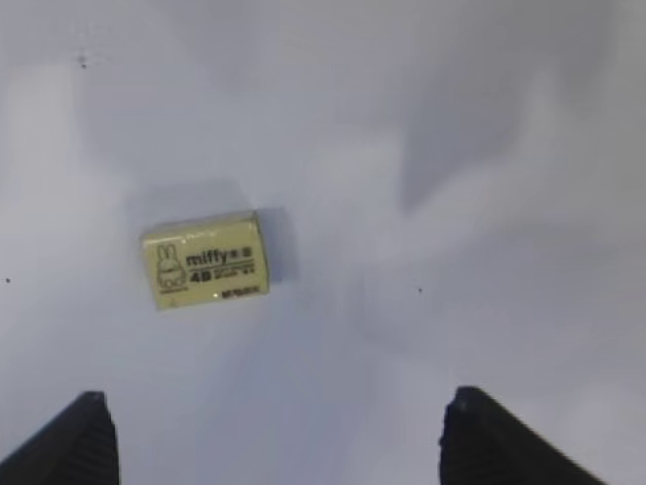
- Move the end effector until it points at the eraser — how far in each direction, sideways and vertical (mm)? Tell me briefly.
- Jog 18 mm to the left and 3 mm up.
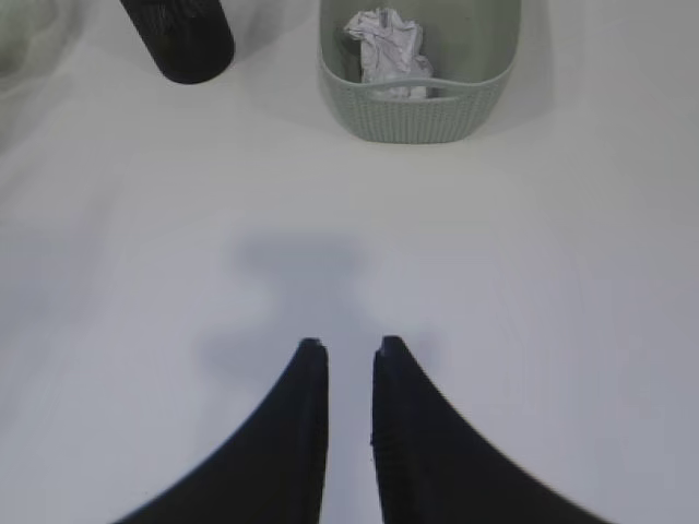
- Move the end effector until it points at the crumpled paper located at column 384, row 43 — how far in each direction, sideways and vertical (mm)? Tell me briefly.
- Jog 40 mm to the right and 38 mm up.
